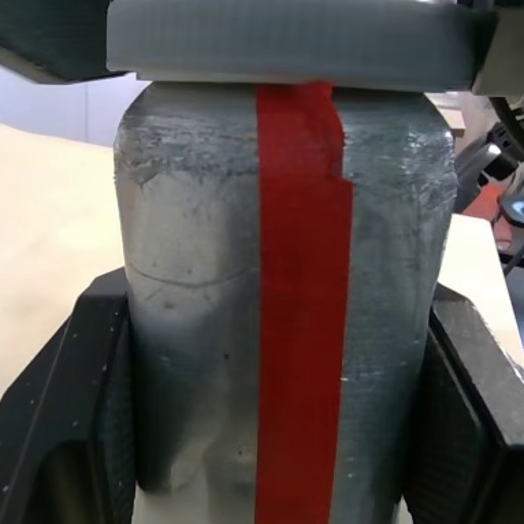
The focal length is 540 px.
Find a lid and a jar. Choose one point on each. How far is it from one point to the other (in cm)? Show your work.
Lid: pixel (290, 33), depth ≈ 5.9 cm
Jar: pixel (277, 327), depth ≈ 6.2 cm
Difference across the image ≈ 3.3 cm
Depth difference = 6.2 - 5.9 = 0.3 cm
Straight-line distance = sqrt(difference across the image^2 + depth difference^2) = sqrt(3.3^2 + 0.3^2) = 3.3 cm
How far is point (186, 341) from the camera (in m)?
0.067
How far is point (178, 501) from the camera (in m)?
0.075
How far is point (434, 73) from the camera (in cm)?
6.3
